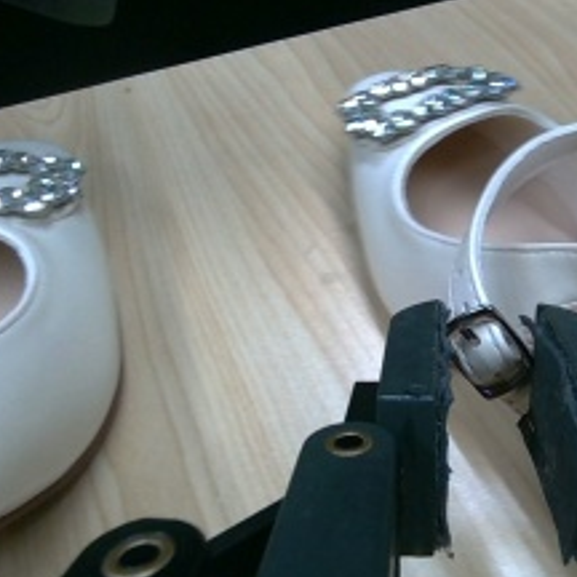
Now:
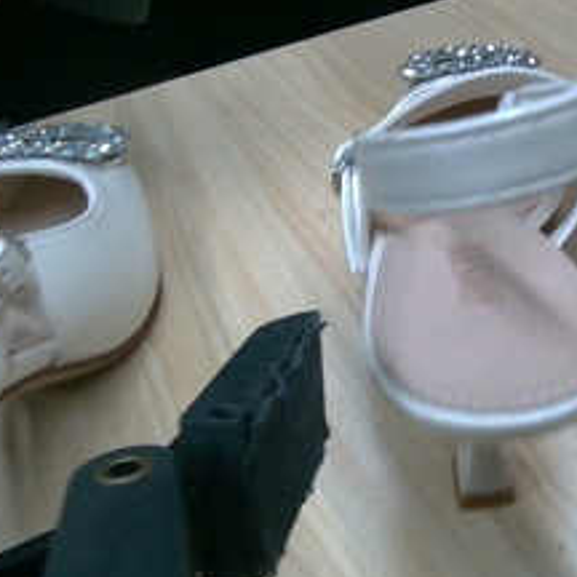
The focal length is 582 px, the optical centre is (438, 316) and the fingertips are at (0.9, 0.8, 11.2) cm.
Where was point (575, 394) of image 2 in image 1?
out of view
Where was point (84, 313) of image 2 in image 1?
[7, 456]
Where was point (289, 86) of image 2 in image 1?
[286, 94]
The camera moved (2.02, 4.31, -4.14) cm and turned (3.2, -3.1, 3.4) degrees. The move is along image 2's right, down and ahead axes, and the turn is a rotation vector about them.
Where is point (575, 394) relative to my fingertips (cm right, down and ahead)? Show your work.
Same point in image 1: out of view, so can't triangulate
Estimated depth ~ 8.7 cm
Right of the camera = (x - centre x) * depth / focal length = (575 - 438) * 8.7 / 582 = 2.0 cm
Down from the camera = (y - centre y) * depth / focal length = (394 - 316) * 8.7 / 582 = 1.2 cm
From the fingertips = (right, down, depth) - fingertips = (2.0, 1.2, 8.7) - (0.9, 0.8, 11.2) = (1.1, 0.4, -2.5) cm
Between the fingers? yes
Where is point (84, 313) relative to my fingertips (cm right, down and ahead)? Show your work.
Same point in image 1: (7, 456)
Lens distortion: small
Without the rotation = (7, 456) rotated by (-3.2, 3.1, -3.4) degrees = (57, 509)
Parallax in y = 509 - 313 = 196 px
Pixels from centre = 509 - 316 = 193 px
Depth = (focal length * move down - pixels from centre * move ahead) / parallax = (582 * 4.31 - 193 * (-4.14)) / 196 = (2508.42 - (-799.02)) / 196 = 3307.44 / 196 = 16.9 cm
Right of the camera = (x - centre x) * depth / focal length = (84 - 438) * 16.9 / 582 = -10.3 cm
Down from the camera = (y - centre y) * depth / focal length = (313 - 316) * 16.9 / 582 = -0.1 cm
From the fingertips = (right, down, depth) - fingertips = (-10.3, -0.1, 16.9) - (0.9, 0.8, 11.2) = (-11.2, -0.9, 5.7) cm
Between the fingers? no
